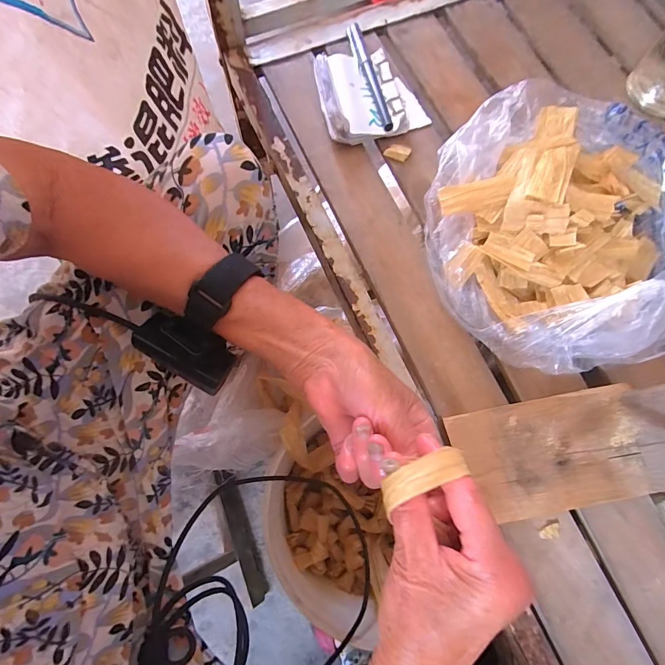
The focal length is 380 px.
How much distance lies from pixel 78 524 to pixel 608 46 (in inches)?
27.46

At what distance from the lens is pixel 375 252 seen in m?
0.38

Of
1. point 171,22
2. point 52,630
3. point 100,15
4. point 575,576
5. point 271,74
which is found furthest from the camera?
point 271,74

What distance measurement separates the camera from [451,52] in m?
0.46

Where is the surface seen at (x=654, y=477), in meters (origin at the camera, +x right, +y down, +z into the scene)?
(0.243, 0.111, 0.288)

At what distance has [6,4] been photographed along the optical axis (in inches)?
9.58

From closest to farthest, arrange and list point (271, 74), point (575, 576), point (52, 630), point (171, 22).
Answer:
1. point (52, 630)
2. point (575, 576)
3. point (171, 22)
4. point (271, 74)

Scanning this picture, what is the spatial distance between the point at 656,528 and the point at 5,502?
45.6cm

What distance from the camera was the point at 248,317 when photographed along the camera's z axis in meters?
0.26

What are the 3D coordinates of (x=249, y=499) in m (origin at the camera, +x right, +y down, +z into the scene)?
(-0.141, 0.286, 0.622)

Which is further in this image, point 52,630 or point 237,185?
point 237,185

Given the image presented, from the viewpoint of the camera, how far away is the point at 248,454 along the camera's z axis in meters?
0.48

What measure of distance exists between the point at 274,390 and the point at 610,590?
1.286 ft

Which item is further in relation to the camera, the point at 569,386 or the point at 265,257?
the point at 265,257

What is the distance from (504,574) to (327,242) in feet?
0.97

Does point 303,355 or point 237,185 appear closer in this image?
point 303,355

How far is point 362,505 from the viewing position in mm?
468

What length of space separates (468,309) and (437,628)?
24.7 cm

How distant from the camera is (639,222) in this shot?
0.39 metres

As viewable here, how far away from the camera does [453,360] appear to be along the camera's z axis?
1.116 feet

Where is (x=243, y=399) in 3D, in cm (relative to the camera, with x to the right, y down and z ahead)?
(-12.6, 9.6, 52.7)

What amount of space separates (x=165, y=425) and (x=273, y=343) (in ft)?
0.42

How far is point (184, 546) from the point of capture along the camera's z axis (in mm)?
597
